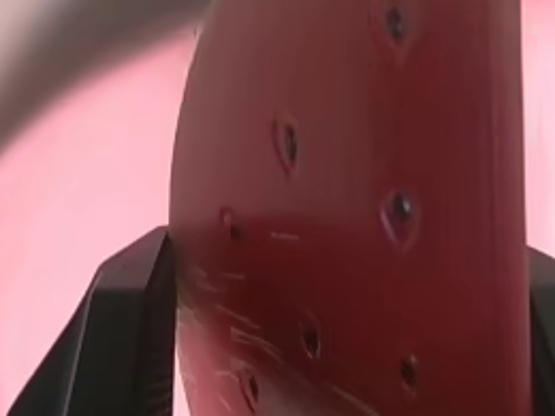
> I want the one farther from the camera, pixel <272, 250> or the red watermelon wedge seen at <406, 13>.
Pixel <272, 250>.
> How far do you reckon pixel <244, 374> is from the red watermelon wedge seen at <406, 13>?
Approximately 0.059 meters.
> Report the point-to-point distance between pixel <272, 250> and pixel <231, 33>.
Approximately 0.027 meters.
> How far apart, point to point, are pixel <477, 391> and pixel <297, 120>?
Approximately 0.034 meters.
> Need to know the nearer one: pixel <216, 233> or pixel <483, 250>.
Pixel <483, 250>.
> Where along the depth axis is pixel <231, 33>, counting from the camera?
Approximately 0.103 meters.
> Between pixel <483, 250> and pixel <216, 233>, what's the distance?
Approximately 0.046 meters.
